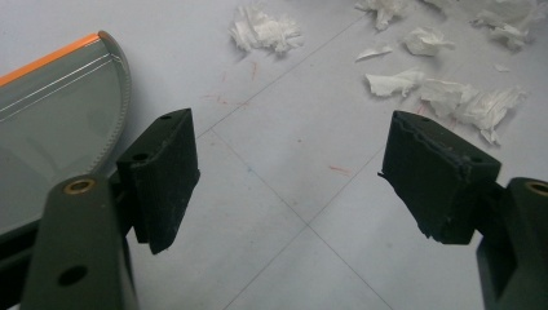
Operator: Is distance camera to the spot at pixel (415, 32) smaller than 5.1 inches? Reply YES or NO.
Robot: NO
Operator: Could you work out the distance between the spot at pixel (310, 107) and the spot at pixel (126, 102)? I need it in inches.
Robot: 4.8
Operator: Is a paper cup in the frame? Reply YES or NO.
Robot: NO
